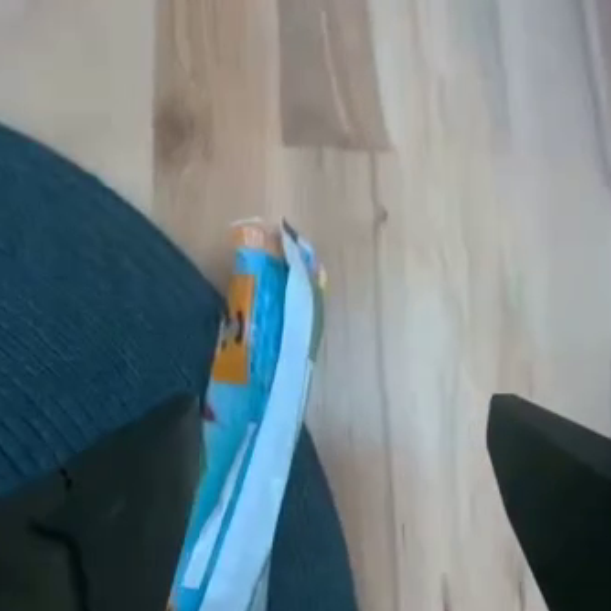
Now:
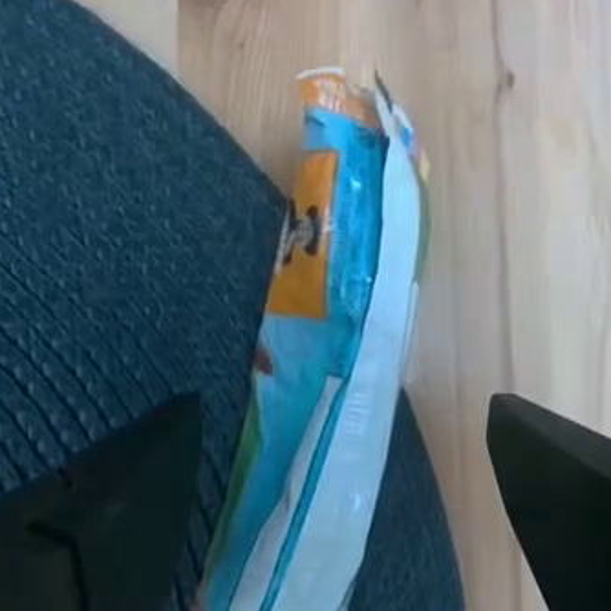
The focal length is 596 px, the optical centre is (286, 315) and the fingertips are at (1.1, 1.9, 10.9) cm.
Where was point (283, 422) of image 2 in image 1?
[220, 453]
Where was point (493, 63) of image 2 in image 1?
[372, 204]
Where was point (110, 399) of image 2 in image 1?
[100, 442]
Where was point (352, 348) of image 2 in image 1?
[263, 404]
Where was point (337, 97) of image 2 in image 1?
[257, 239]
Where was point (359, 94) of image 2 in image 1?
[272, 236]
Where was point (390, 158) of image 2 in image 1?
[291, 278]
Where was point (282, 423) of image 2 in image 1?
[219, 454]
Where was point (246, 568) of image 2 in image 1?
[194, 548]
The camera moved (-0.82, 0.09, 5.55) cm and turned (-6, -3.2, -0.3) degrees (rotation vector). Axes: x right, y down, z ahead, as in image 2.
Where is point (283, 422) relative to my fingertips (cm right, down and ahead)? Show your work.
In image 1: (220, 453)
Lens distortion: small
With the camera's turn undone = (220, 453) rotated by (6, 3.2, 0.3) degrees = (254, 388)
Shift in y = 388 - 422 = -34 px
Pixels from centre = 388 - 315 = 73 px
Depth = (focal length * move down - pixels from centre * move ahead) / shift = (596 * 0.09 - 73 * 5.55) / (-34) = (53.64 - 405.15) / (-34) = -351.51 / (-34) = 10.3 cm
Right of the camera = (x - centre x) * depth / focal length = (283 - 286) * 10.3 / 596 = -0.1 cm
Down from the camera = (y - centre y) * depth / focal length = (422 - 315) * 10.3 / 596 = 1.8 cm
Offset = (right, down, depth) - fingertips = (-0.1, 1.8, 10.3) - (1.1, 1.9, 10.9) = (-1.2, -0.1, -0.6) cm
Between the fingers? yes
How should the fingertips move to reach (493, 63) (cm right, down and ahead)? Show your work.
In image 1: (372, 204)
Lens distortion: small
With the camera's turn undone = (372, 204) rotated by (6, 3.2, 0.3) degrees = (410, 137)
Shift in x = 410 - 493 = -83 px
Pixels from centre = 410 - 286 = 124 px
Depth = (focal length * move right - pixels from centre * move ahead) / shift = (596 * (-0.82) - 124 * 5.55) / (-83) = (-488.72 - 688.2) / (-83) = -1176.92 / (-83) = 14.2 cm
Right of the camera = (x - centre x) * depth / focal length = (493 - 286) * 14.2 / 596 = 4.9 cm
Down from the camera = (y - centre y) * depth / focal length = (63 - 315) * 14.2 / 596 = -6.0 cm
Offset = (right, down, depth) - fingertips = (4.9, -6.0, 14.2) - (1.1, 1.9, 10.9) = (3.8, -7.9, 3.3) cm
Between the fingers? no
